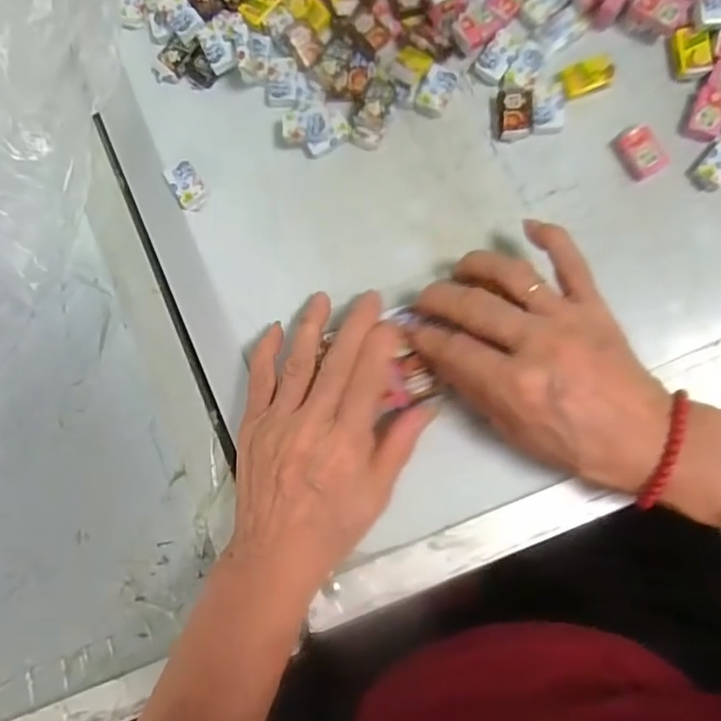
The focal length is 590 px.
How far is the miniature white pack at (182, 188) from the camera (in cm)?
34.7
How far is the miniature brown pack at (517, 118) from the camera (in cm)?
33.0
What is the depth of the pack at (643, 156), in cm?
32.2
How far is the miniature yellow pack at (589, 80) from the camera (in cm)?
32.8
